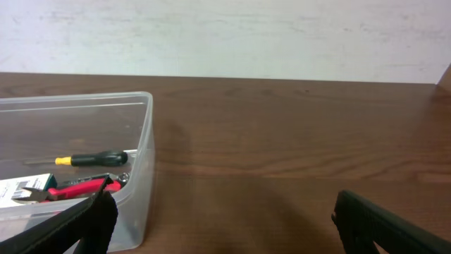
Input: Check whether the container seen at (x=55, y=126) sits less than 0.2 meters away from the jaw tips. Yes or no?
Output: No.
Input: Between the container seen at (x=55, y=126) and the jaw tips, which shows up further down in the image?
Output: In the image, the jaw tips appear further down.
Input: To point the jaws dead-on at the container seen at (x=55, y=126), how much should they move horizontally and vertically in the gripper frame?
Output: To center the container seen at (x=55, y=126) on the tool axis, the gripper moves 0.240 meters left and 0.063 meters down.
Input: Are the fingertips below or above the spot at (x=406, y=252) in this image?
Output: In the image, the fingertips are above the spot at (x=406, y=252).
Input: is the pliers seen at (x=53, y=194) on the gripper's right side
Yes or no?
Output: No.
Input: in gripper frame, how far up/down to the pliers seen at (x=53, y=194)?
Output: The gripper's vertical error to the pliers seen at (x=53, y=194), expressed in its own frame, is 0.100 meters down.
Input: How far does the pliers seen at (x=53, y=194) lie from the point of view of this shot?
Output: The depth of the pliers seen at (x=53, y=194) is 0.247 meters.
